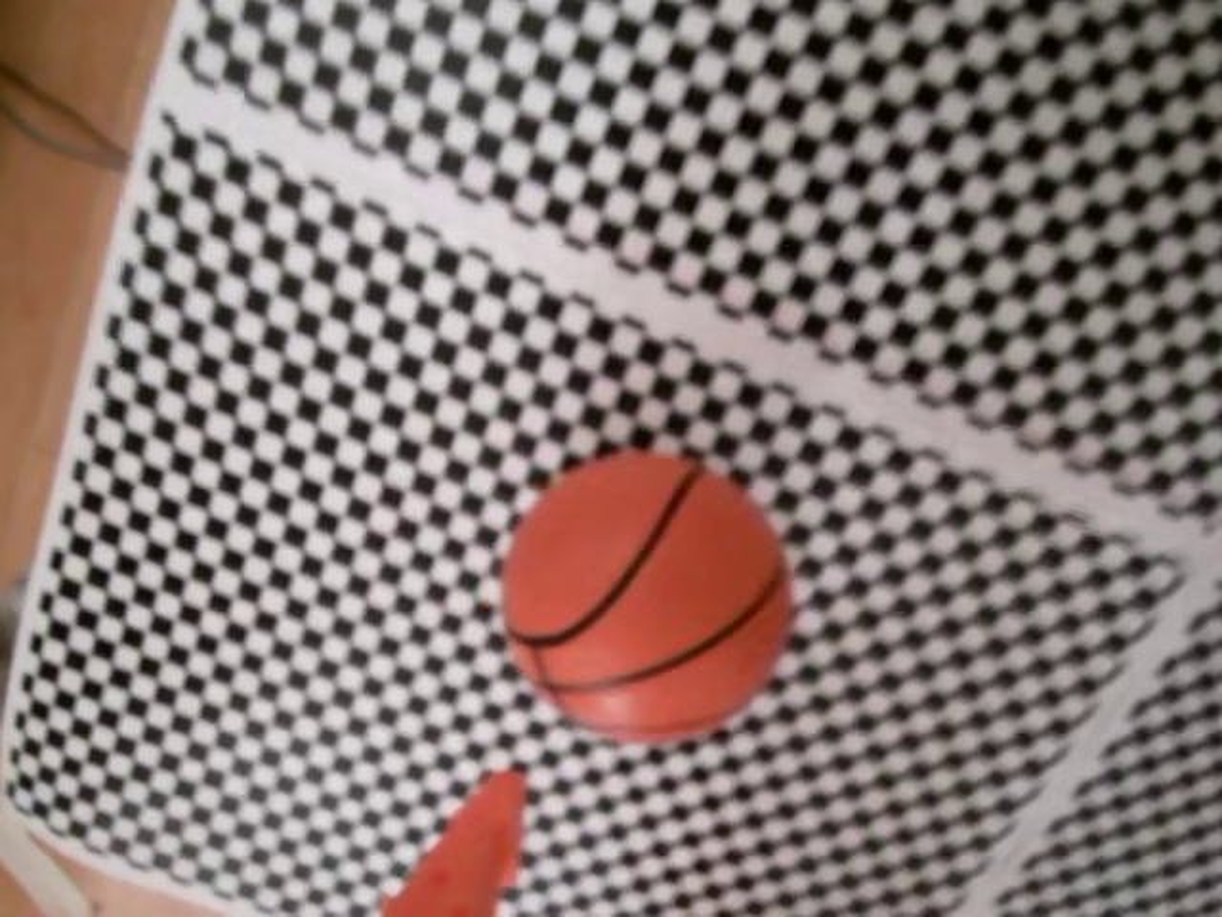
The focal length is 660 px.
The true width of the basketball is 2 inches.
